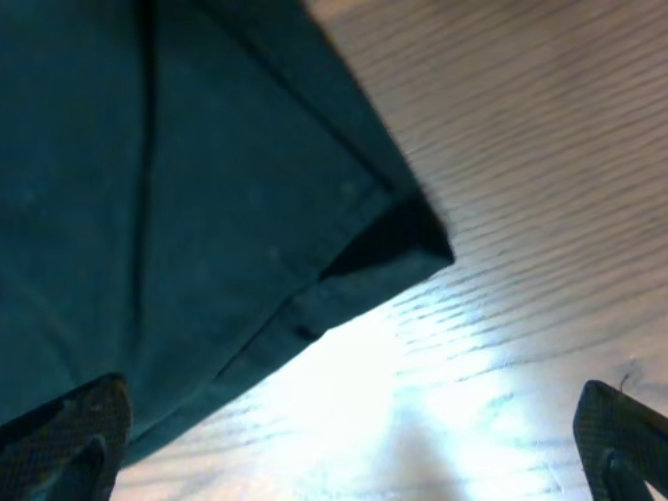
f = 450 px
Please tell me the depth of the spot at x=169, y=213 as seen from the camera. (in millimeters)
around 178 millimeters
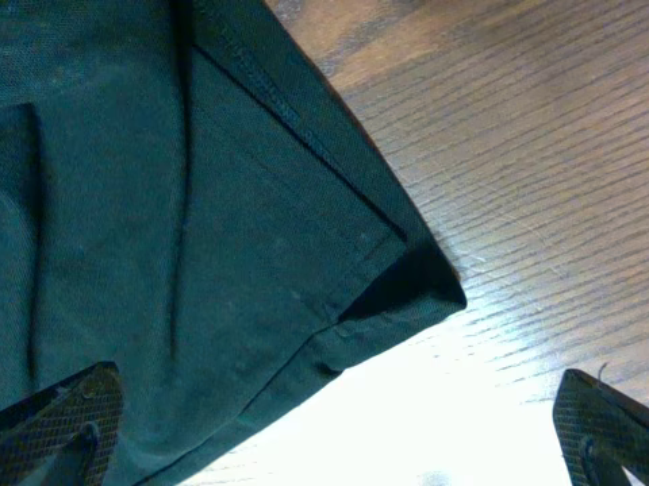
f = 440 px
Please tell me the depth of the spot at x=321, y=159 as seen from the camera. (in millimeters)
around 169 millimeters
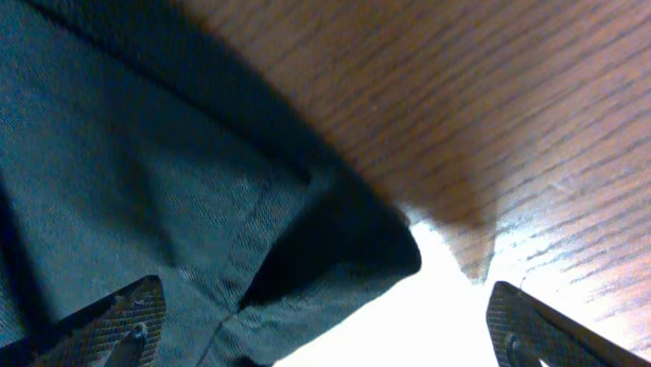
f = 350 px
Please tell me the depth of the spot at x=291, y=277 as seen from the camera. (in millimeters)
around 93 millimeters
